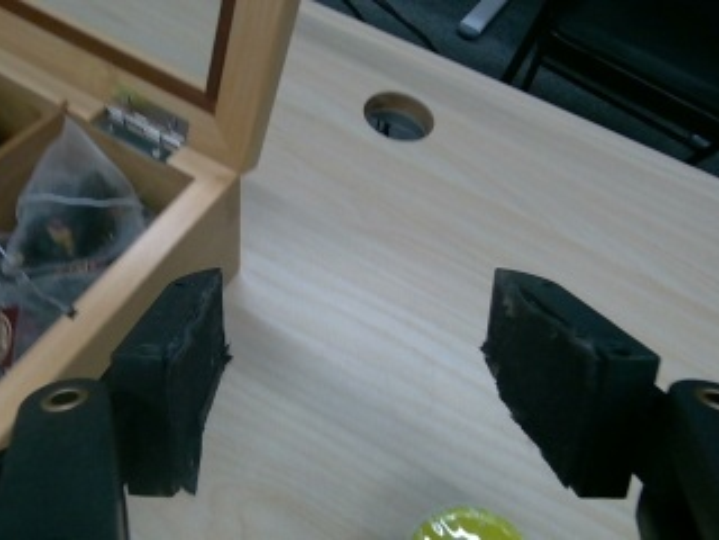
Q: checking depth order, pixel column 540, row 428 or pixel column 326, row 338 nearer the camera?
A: Going with pixel column 540, row 428.
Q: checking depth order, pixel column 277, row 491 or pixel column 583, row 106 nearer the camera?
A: Going with pixel column 277, row 491.
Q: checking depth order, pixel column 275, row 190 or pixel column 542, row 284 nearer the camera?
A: Going with pixel column 542, row 284.
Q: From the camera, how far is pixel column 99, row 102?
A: It's about 19.5cm away.
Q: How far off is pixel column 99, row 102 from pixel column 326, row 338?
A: Just about 14.7cm.
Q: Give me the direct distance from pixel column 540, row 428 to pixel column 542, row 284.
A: Around 2.5cm.
